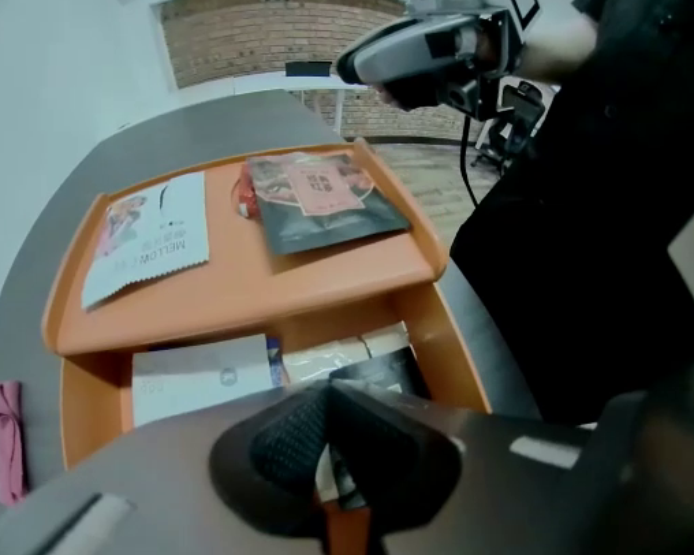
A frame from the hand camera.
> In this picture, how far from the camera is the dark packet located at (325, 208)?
110 mm
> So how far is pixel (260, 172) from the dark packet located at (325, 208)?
51 mm
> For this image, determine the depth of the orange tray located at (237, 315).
83 mm
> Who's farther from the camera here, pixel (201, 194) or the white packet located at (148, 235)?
Pixel (201, 194)
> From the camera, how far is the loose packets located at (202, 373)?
104 mm
